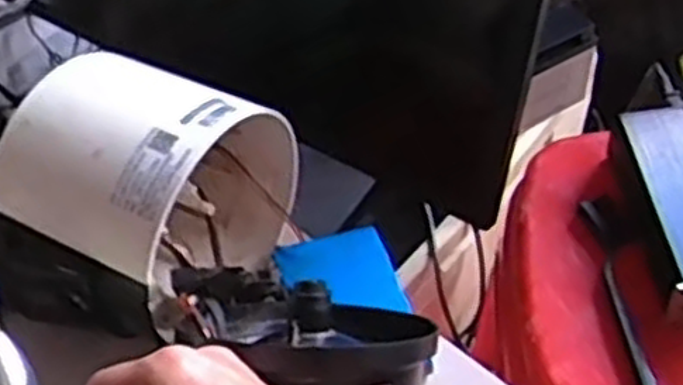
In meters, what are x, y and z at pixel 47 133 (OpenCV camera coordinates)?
(-0.144, -0.028, 0.493)

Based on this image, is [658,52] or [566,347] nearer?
[566,347]

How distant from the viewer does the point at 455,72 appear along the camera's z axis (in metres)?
0.765

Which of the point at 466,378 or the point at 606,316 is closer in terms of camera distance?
the point at 466,378

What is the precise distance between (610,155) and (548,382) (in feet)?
0.605

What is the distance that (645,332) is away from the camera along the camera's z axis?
574 mm

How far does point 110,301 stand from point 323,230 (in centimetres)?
29.2

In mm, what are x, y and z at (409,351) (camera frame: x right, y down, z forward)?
(33, 78, 454)

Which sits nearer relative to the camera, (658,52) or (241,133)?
(241,133)

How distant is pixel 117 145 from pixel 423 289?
366 mm

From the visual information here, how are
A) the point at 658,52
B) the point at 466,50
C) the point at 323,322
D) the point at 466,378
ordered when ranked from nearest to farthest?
the point at 323,322
the point at 466,378
the point at 466,50
the point at 658,52

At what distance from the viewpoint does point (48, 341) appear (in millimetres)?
555

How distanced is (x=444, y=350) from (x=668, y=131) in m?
0.234

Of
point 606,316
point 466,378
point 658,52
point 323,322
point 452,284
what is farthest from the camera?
point 658,52

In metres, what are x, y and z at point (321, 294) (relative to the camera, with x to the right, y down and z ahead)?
(-0.010, 0.051, 0.475)

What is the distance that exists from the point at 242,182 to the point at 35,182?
0.427 ft

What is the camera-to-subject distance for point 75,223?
486 mm

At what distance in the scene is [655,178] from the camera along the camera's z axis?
61.2cm

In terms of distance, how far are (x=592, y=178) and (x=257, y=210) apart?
25.0 cm

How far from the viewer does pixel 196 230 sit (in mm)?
592

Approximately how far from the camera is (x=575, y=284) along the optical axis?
60.9cm

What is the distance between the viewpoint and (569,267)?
618 mm

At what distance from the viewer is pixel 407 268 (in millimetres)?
834
